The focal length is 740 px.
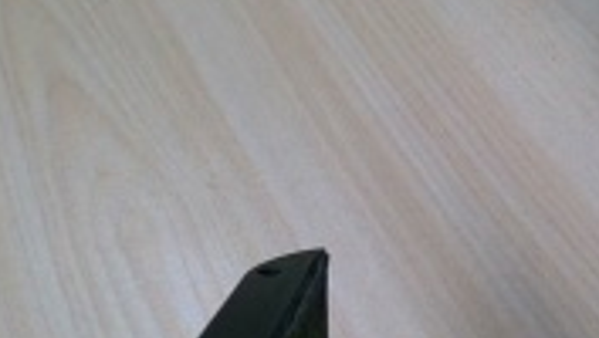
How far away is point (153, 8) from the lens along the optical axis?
0.225 m

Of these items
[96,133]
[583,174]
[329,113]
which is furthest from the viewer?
[96,133]

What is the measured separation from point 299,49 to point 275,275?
0.113 metres

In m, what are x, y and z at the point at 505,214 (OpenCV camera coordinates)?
(0.046, 0.010, 0.158)

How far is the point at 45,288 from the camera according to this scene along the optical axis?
199mm

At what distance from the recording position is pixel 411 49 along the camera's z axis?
186 mm

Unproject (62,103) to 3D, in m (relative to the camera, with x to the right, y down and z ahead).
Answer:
(-0.064, -0.018, 0.223)

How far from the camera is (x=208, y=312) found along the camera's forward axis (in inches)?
7.01

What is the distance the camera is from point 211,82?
0.206 metres

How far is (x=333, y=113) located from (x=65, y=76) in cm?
8.4

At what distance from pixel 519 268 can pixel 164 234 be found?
0.089 m

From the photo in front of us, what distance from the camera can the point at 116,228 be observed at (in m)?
0.199

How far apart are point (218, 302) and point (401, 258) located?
0.149ft

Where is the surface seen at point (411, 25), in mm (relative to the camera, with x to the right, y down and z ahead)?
(29, -36, 189)

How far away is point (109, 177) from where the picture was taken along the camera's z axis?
0.206m

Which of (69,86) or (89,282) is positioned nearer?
(89,282)

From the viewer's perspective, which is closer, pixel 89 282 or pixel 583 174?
pixel 583 174

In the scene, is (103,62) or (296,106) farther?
(103,62)

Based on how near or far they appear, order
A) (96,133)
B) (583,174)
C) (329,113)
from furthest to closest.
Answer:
(96,133), (329,113), (583,174)

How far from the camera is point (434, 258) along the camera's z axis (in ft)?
0.528

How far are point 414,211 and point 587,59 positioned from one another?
5.4cm

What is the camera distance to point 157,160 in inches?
7.96
